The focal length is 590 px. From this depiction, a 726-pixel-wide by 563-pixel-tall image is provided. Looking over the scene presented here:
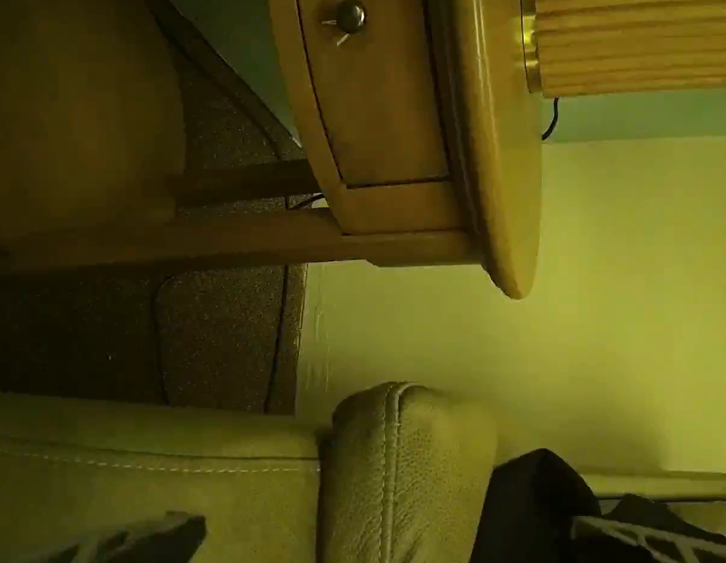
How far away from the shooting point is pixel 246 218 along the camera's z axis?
501mm

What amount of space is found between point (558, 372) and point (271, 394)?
25.46 inches

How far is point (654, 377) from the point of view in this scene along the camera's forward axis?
1170 mm

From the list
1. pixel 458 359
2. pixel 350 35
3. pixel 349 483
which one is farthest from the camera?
pixel 458 359

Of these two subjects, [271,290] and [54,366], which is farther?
[271,290]

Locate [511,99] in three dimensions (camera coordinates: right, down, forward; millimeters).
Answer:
(106, -133, 428)

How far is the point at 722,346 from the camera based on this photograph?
3.748 ft

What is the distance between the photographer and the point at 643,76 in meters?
0.498

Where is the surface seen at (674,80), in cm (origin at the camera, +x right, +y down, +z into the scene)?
(26.9, -17.9, 49.6)

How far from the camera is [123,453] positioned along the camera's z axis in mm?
199

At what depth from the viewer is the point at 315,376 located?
1436mm

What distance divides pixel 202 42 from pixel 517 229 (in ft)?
2.983

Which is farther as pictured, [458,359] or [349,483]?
[458,359]

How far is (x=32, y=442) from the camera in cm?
19.8

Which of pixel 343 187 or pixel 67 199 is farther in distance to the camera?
pixel 67 199

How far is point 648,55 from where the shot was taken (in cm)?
48.0

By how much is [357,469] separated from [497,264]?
242mm

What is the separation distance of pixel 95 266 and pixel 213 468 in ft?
1.368

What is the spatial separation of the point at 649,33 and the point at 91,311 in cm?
78.1

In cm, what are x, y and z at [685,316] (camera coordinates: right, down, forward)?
(68.4, 6.2, 118.4)

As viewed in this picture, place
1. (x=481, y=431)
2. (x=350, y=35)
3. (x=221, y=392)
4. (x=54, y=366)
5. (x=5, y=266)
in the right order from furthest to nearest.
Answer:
(x=221, y=392), (x=54, y=366), (x=5, y=266), (x=350, y=35), (x=481, y=431)

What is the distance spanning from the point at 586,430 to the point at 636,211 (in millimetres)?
501

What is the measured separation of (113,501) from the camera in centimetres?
19.2
